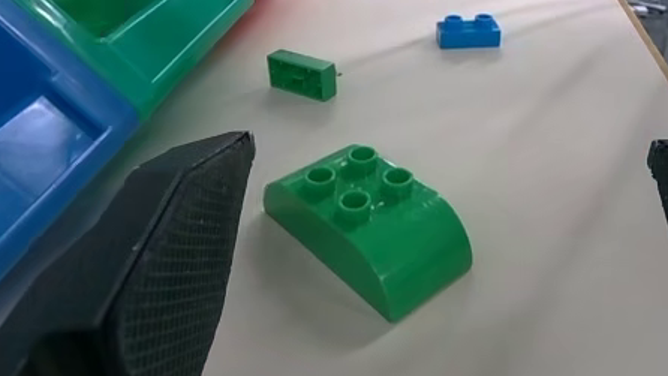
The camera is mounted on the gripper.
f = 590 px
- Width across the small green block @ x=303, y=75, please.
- Approx. 0.018 m.
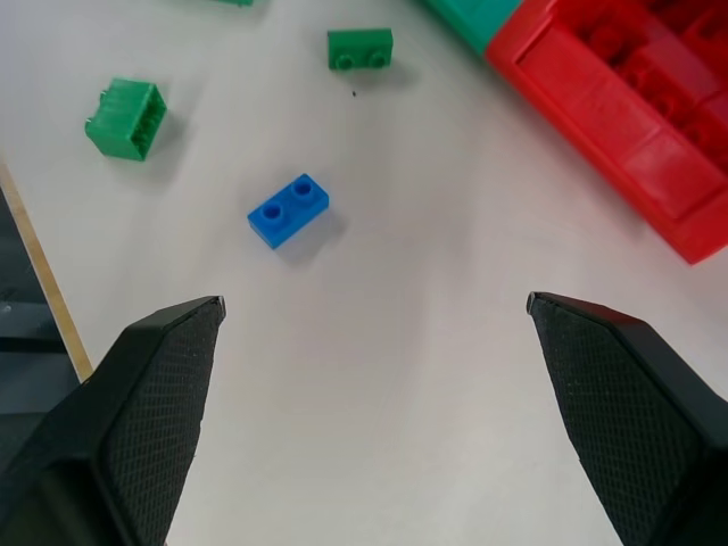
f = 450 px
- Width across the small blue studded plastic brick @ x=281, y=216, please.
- Approx. 0.018 m.
